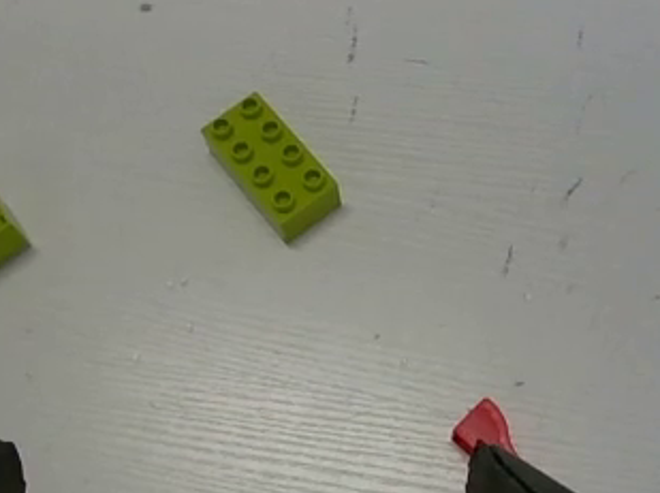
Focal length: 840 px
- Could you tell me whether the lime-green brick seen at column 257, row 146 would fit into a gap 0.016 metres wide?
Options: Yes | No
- No
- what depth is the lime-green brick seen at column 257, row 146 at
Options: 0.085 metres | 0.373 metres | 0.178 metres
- 0.373 metres
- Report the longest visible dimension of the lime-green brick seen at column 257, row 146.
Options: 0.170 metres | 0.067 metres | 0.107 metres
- 0.067 metres
